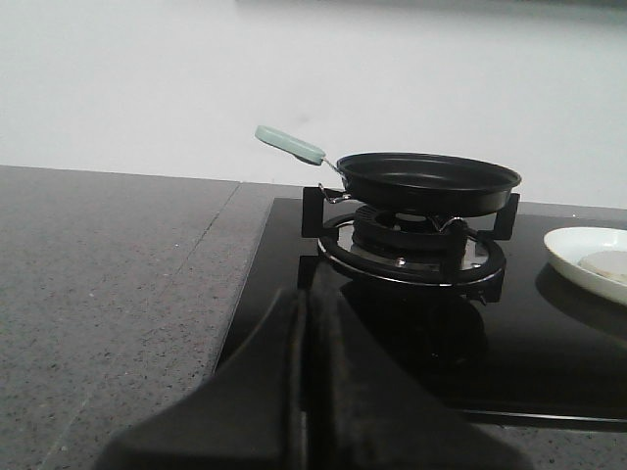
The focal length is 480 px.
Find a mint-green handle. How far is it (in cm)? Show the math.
Location: (304, 151)
Edge pixels: (257, 128), (322, 160)
Size in the image = √((322 − 257)² + (160 − 128)²) = 72 px
True size ≈ 5.8 cm
Distance = focal length × true size / size in the image = 480 × 5.8 / 72 = 38.7 cm
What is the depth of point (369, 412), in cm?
6.6
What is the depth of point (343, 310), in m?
0.11
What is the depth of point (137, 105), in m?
0.72
